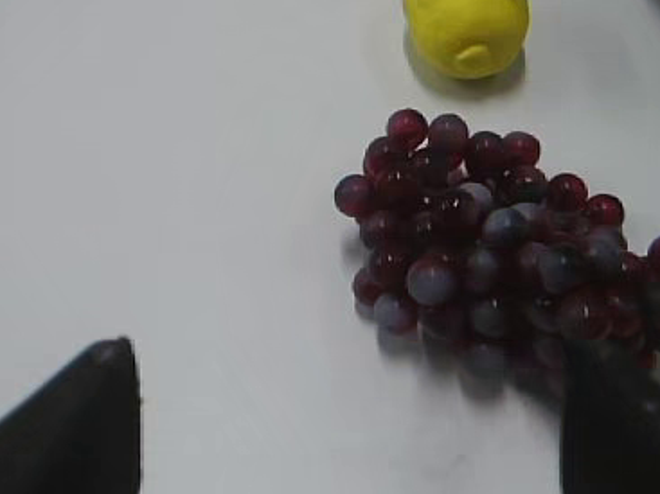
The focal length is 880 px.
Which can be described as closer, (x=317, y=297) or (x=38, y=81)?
(x=317, y=297)

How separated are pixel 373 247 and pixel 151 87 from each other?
0.173 metres

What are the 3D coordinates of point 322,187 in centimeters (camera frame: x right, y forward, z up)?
(-0.3, 42.4, 2.9)

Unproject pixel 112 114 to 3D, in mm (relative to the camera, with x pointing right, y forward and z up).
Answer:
(-113, 455, 69)

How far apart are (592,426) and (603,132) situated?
355mm

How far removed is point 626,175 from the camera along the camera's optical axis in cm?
42.2

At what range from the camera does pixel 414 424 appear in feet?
1.167

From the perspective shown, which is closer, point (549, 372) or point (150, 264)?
point (549, 372)

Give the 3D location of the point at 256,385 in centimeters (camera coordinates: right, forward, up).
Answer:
(-3.0, 36.8, -5.6)

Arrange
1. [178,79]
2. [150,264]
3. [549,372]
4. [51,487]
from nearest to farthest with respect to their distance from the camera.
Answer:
[51,487] → [549,372] → [150,264] → [178,79]

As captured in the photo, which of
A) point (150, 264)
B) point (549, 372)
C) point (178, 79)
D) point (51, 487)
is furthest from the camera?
point (178, 79)

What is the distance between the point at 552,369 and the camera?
0.340m

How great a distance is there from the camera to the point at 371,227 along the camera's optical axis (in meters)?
0.361

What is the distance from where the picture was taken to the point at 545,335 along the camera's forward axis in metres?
0.332

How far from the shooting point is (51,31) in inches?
19.36

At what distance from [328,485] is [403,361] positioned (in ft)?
0.195

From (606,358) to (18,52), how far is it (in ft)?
1.449

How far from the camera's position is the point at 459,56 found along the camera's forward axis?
0.431m

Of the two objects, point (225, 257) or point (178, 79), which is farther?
point (178, 79)

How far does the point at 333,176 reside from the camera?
0.427 meters

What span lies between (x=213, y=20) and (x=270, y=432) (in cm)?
24.8

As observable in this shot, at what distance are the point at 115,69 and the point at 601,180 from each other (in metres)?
0.260

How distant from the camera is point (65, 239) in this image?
0.412 metres
